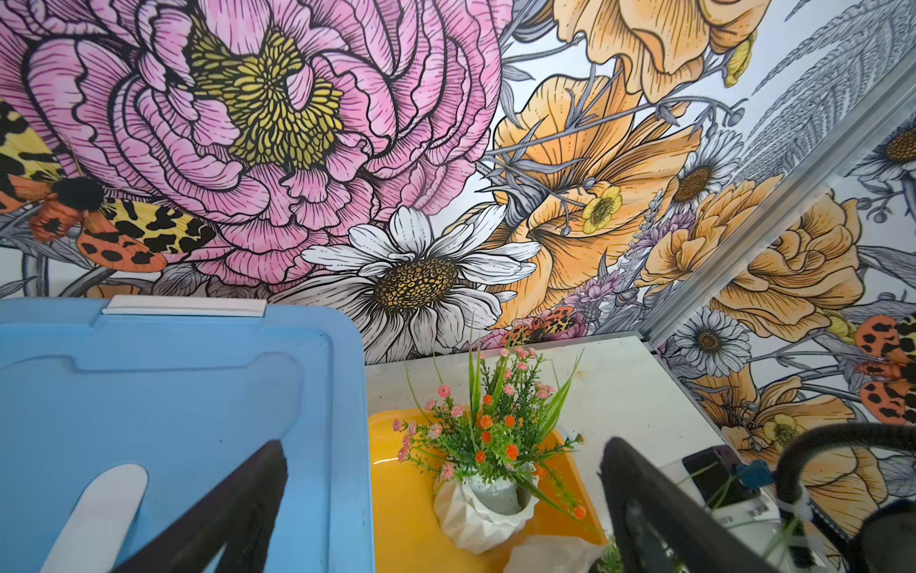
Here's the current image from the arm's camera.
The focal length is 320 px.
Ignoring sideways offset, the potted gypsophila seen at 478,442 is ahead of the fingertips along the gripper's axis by 13.4 centimeters.
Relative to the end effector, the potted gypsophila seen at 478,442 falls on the right.
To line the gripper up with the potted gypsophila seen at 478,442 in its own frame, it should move 2.8 centimeters to the right and 16.9 centimeters down.
